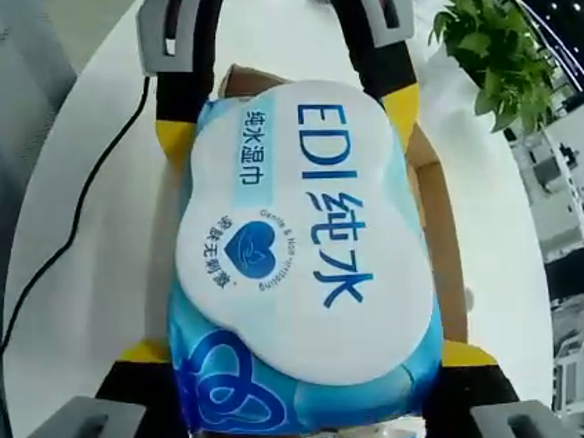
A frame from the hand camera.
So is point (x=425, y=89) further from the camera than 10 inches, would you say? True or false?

True

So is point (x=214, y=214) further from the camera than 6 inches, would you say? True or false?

False

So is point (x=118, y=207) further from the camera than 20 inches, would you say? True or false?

False

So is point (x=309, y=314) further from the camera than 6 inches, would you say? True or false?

False

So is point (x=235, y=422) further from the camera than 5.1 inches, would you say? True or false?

False

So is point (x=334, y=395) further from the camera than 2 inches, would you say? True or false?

True

